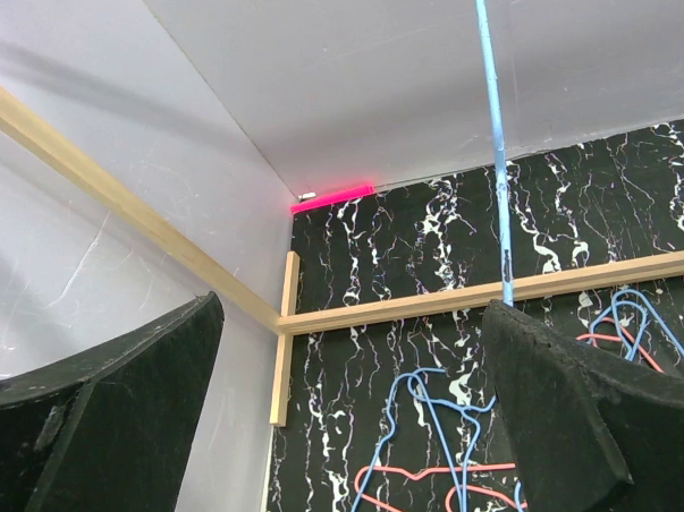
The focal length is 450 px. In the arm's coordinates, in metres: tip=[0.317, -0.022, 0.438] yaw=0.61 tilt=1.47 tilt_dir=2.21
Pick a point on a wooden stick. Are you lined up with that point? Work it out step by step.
Wooden stick: at (20, 122)
Going straight down, the gripper lands at: (487, 472)
Gap right in the image ≈ -0.265 m
Gap up in the image ≈ 0.196 m
Image right, in the arm's axes = (cos(yaw), sin(yaw)) = (cos(0.61), sin(0.61)) = (0.820, 0.573)
Image up, in the arm's axes = (-sin(yaw), cos(yaw)) = (-0.573, 0.820)
Move = gap right * image right + gap up * image up = -0.265 * (0.820, 0.573) + 0.196 * (-0.573, 0.820) = (-0.330, 0.009) m
New position = tip + move = (0.317, -0.022) + (-0.330, 0.009) = (-0.013, -0.013) m
Distance to move = sqrt((-0.330)^2 + 0.009^2) = 0.330 m
Lined up (within 0.02 m)? 0.330 >= 0.02, so no
